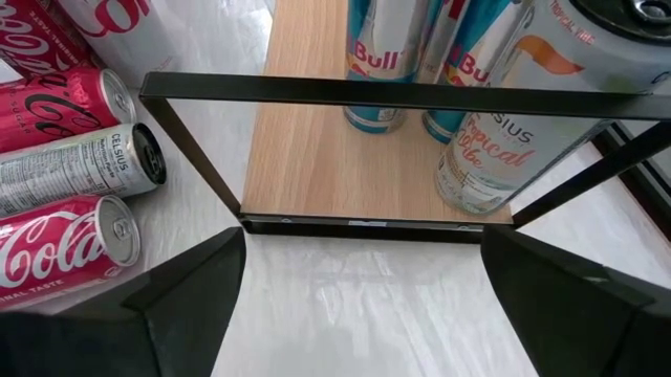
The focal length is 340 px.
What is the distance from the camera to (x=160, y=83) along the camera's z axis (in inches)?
4.84

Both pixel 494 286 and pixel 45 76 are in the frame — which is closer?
pixel 494 286

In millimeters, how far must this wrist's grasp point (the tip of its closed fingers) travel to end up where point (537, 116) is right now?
87

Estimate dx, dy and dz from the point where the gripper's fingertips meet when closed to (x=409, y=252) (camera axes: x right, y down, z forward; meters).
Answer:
(0.052, 0.033, 0.171)

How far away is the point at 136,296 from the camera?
0.207 feet

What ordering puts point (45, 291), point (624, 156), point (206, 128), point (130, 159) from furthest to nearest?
point (206, 128) → point (130, 159) → point (45, 291) → point (624, 156)

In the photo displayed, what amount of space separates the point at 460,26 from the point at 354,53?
0.206ft

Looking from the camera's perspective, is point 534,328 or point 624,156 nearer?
point 534,328

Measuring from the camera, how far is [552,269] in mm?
77

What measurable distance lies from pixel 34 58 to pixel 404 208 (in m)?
0.329

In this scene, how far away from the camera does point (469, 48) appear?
0.635ft

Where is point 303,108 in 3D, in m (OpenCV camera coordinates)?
(-0.024, -0.067, 0.283)

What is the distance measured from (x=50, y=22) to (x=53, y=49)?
2.2 centimetres

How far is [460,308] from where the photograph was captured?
0.860 feet

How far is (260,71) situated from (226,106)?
5.4 centimetres

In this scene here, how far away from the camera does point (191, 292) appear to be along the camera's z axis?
0.239 feet

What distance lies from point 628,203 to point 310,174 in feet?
0.918

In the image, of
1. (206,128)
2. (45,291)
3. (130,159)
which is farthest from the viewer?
(206,128)

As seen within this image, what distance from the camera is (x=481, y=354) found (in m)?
0.248

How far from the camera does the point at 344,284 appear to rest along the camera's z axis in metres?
0.270

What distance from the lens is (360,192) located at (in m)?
0.252

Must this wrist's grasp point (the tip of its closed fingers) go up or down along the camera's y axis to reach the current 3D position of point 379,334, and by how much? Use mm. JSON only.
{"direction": "down", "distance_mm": 89}

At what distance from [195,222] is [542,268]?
0.268 metres

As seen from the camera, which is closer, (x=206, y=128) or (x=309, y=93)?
(x=309, y=93)

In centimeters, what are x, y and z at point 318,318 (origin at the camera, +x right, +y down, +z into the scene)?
(-1.1, 9.8, 25.8)

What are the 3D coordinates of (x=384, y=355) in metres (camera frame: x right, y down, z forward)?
(0.037, 0.121, 0.248)

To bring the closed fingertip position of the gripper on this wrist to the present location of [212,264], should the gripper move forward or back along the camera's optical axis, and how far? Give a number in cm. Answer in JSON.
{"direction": "back", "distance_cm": 2.8}
